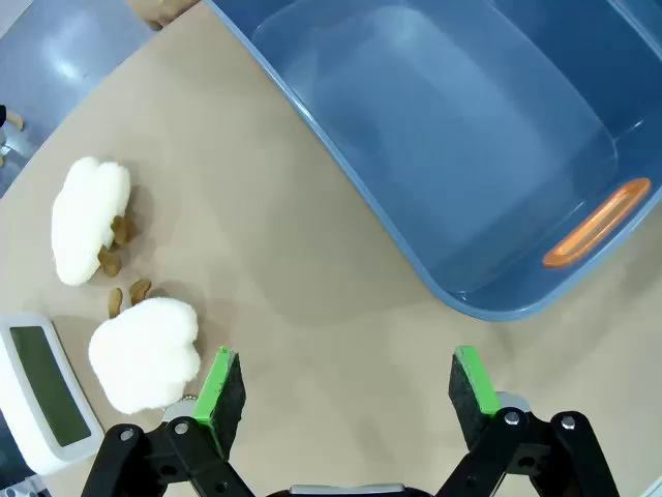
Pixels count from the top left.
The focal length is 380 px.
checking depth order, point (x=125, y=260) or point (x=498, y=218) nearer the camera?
point (x=498, y=218)
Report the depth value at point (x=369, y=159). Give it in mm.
240 mm
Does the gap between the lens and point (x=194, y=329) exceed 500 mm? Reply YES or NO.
NO
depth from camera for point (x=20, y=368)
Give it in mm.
211 mm
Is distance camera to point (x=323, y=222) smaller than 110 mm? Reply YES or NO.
NO
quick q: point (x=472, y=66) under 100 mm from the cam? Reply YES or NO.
NO
